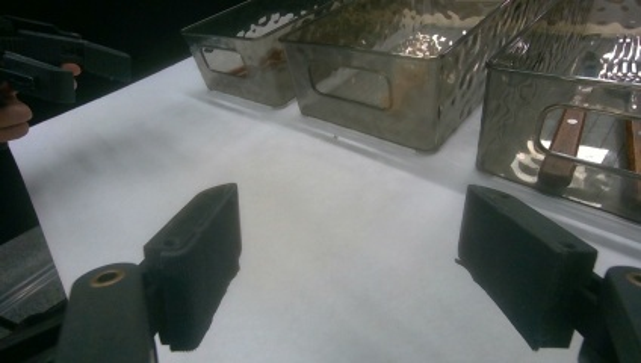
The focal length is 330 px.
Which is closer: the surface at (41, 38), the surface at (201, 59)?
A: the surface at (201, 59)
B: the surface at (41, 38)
B

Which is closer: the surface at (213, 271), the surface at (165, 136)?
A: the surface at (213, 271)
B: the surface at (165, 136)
A

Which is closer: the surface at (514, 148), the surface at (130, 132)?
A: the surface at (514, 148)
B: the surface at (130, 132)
A

